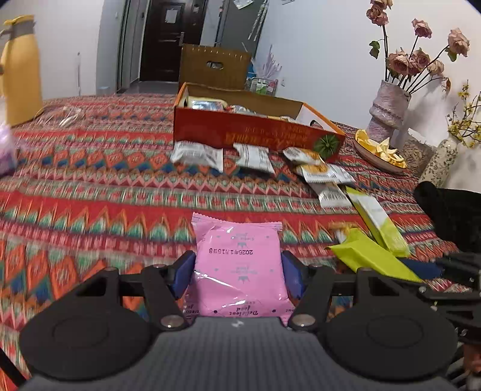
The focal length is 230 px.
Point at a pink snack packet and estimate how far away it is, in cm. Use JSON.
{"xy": [237, 278], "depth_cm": 12.6}
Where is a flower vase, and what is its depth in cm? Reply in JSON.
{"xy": [391, 102], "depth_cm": 58.0}
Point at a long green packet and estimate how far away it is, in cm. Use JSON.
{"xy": [375, 216], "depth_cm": 28.9}
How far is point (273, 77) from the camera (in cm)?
202.5
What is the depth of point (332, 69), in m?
1.12
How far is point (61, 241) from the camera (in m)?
0.17
